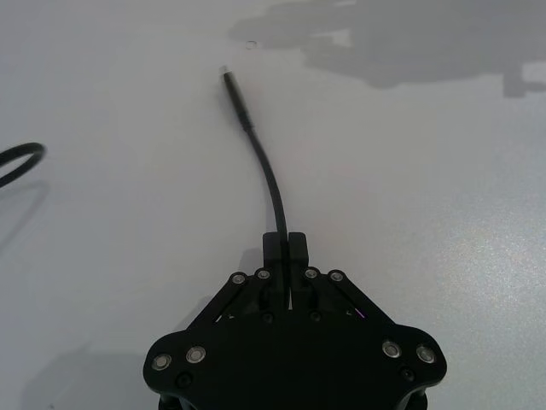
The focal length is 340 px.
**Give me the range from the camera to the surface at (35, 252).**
approx. 192 mm

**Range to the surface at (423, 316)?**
approx. 161 mm

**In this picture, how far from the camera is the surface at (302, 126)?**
approx. 205 mm

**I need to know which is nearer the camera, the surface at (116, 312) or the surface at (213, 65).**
the surface at (116, 312)

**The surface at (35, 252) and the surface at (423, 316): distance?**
approx. 214 mm

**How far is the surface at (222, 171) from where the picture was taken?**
approx. 199 mm

